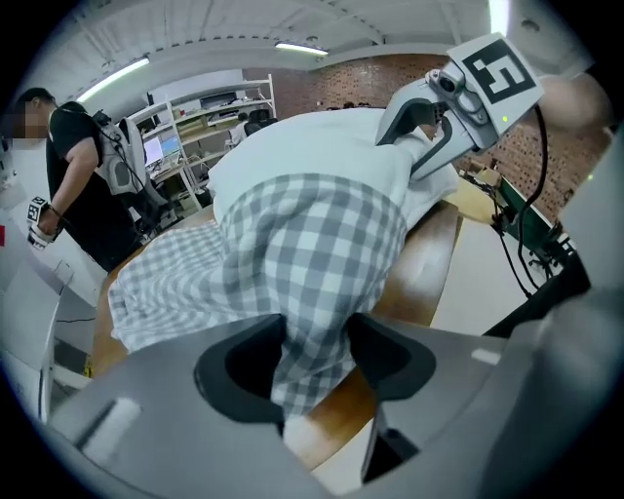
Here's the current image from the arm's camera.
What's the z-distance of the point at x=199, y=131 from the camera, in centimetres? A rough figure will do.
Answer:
161 cm from the camera.
